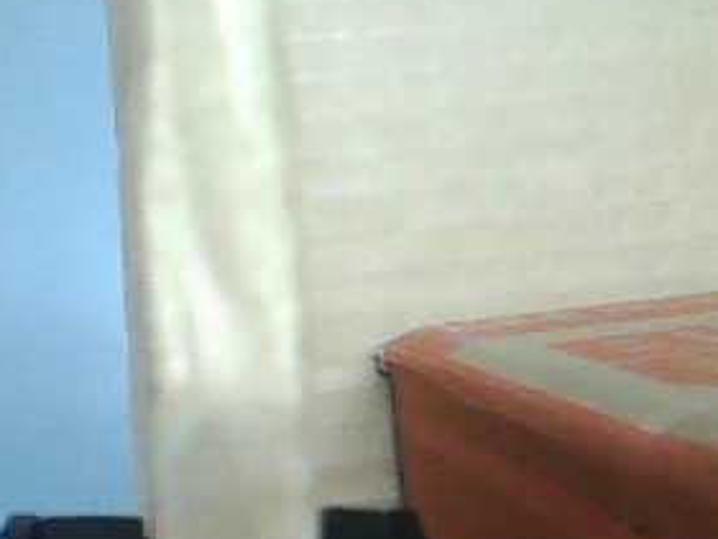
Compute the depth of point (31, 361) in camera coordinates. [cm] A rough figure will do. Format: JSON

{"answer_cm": 102}

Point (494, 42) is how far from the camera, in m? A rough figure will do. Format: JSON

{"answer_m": 0.27}

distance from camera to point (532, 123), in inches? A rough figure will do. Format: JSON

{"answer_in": 11}

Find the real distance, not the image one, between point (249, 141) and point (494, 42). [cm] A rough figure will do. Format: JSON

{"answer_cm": 19}

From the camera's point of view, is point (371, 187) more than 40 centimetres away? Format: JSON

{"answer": false}

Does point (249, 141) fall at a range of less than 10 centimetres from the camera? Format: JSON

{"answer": true}

